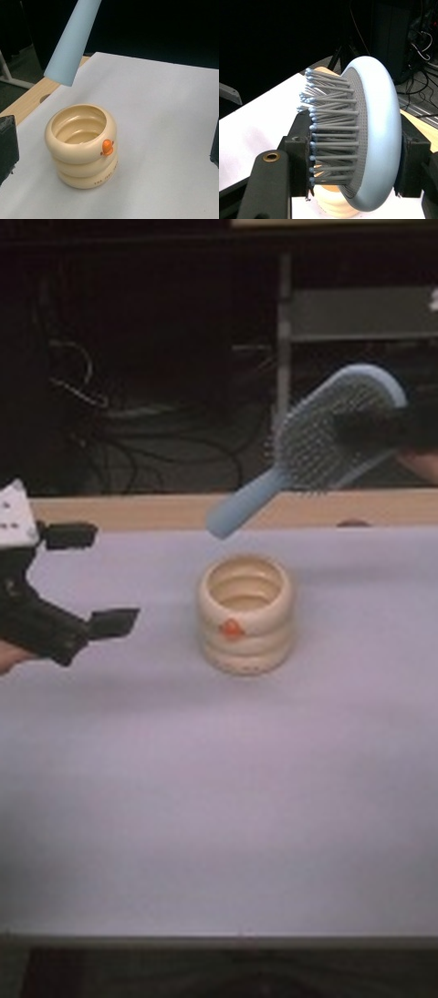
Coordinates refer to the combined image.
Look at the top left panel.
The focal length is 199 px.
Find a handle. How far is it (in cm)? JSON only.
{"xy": [71, 41], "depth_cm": 19.0}
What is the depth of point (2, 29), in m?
1.94
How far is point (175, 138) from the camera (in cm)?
36.9
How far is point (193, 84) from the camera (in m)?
0.49
